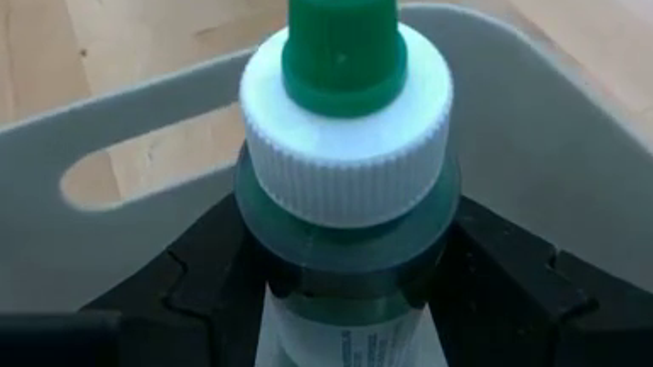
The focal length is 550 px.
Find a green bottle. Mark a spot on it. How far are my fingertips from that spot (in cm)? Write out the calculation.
Where the fingertips would meet: at (342, 201), depth: about 10.9 cm
Green bottle: at (347, 174), depth: about 6.8 cm
Forward = object depth - fingertip depth = 6.8 - 10.9 = -4.1 cm
Right of the fingertips: about -0.3 cm
Down from the fingertips: about -1.0 cm
Total distance = sqrt(forward^2 + right^2 + down^2) = sqrt((-4.1)^2 + (-0.3)^2 + (-1.0)^2) = 4.2 cm
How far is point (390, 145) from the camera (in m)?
0.07
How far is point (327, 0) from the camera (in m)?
0.06
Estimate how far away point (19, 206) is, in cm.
11.2
